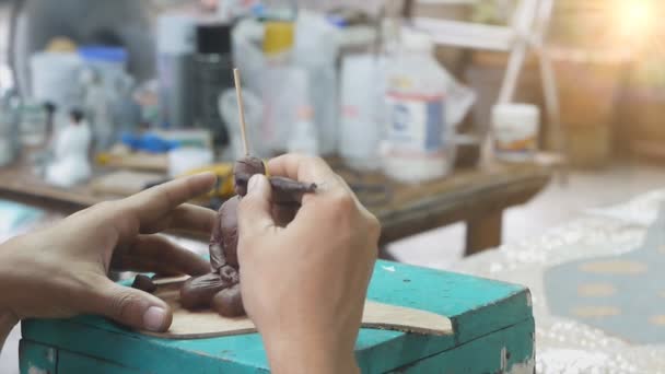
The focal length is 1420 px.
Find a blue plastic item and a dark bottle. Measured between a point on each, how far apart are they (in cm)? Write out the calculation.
Blue plastic item: at (148, 142), depth ~ 243.7 cm
Dark bottle: at (212, 77), depth ~ 243.2 cm
Gap across the image ~ 15.8 cm
Depth gap = 243.7 - 243.2 = 0.5 cm
Total distance = sqrt(gap across the image**2 + depth gap**2) = sqrt(15.8**2 + 0.5**2) = 15.8 cm
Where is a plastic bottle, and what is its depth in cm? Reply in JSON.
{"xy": [417, 114], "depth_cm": 228.1}
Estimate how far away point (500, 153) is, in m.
2.533
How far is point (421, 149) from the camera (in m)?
2.297
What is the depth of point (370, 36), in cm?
252.4
